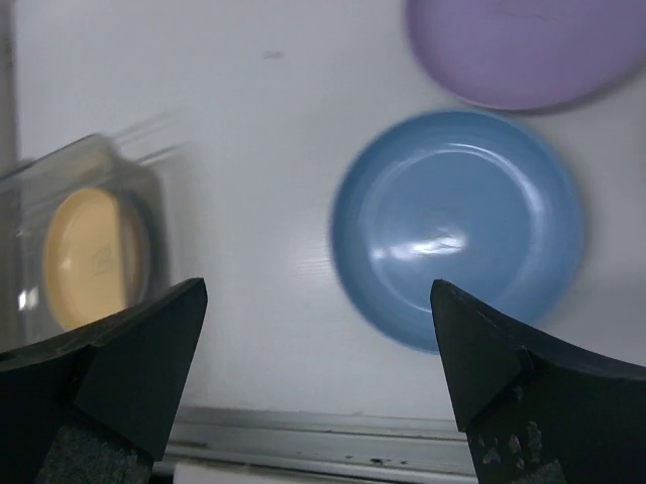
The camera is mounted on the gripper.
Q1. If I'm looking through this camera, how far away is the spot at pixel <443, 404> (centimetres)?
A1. I'd estimate 33.9 cm.

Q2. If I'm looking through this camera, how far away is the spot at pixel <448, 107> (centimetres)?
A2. I'd estimate 34.6 cm.

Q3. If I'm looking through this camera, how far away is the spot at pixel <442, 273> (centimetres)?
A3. I'd estimate 34.1 cm.

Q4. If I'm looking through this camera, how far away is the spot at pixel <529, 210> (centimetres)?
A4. I'd estimate 31.2 cm.

